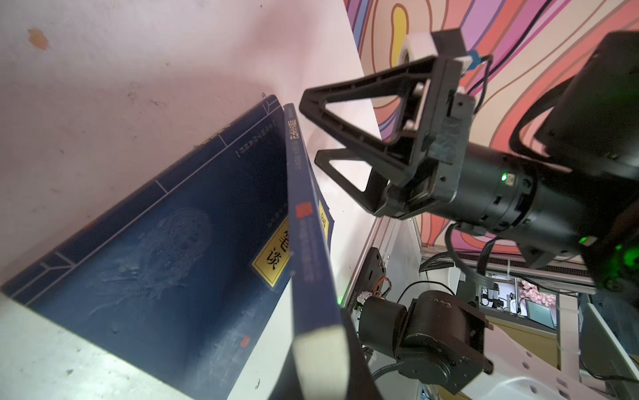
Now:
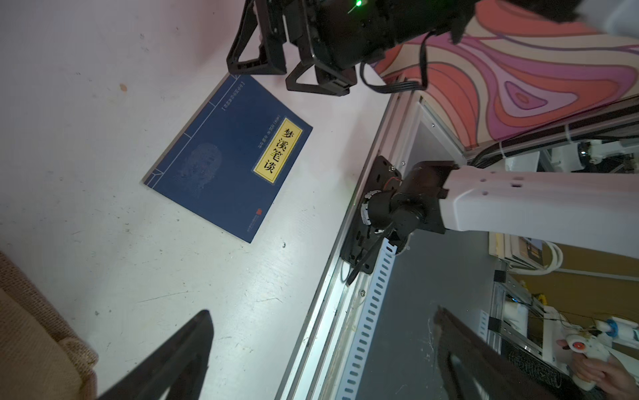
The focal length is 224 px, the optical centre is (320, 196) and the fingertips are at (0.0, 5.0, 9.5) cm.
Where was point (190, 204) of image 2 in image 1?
[115, 337]
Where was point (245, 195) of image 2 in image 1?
[228, 309]
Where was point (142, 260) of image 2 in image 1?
out of view
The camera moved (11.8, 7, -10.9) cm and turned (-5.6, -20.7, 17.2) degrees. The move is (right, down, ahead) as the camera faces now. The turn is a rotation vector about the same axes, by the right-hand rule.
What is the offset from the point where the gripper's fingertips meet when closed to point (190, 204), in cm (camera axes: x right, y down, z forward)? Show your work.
Same point in image 1: (115, 337)
Lens distortion: small
Without the rotation = (115, 337) rotated by (5.6, 20.7, -17.2) degrees = (270, 318)
Parallax in y = 318 - 204 = 114 px
Pixels from centre = 318 - 196 = 122 px
Depth = (focal length * move down - pixels from centre * move ahead) / parallax = (224 * 7 - 122 * (-10.9)) / 114 = (1568 - (-1329.8)) / 114 = 2897.8 / 114 = 25.4 cm
Right of the camera = (x - centre x) * depth / focal length = (190 - 320) * 25.4 / 224 = -14.7 cm
Down from the camera = (y - centre y) * depth / focal length = (204 - 196) * 25.4 / 224 = 0.9 cm
From the fingertips = (right, down, depth) - fingertips = (-14.7, 0.9, 25.4) - (0.0, 5.0, 9.5) = (-14.7, -4.1, 15.9) cm
Is that point where the fingertips would close? no
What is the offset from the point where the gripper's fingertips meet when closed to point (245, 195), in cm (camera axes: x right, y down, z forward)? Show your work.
Same point in image 1: (228, 309)
Lens distortion: small
Without the rotation = (228, 309) rotated by (5.6, 20.7, -17.2) degrees = (345, 286)
Parallax in x = 345 - 245 = 100 px
Pixels from centre = 345 - 320 = 25 px
Depth = (focal length * move right - pixels from centre * move ahead) / parallax = (224 * 11.8 - 25 * (-10.9)) / 100 = (2643.2 - (-272.5)) / 100 = 2915.7 / 100 = 29.2 cm
Right of the camera = (x - centre x) * depth / focal length = (245 - 320) * 29.2 / 224 = -9.8 cm
Down from the camera = (y - centre y) * depth / focal length = (195 - 196) * 29.2 / 224 = -0.1 cm
From the fingertips = (right, down, depth) - fingertips = (-9.8, -0.1, 29.2) - (0.0, 5.0, 9.5) = (-9.8, -5.1, 19.7) cm
Is that point where the fingertips would close? no
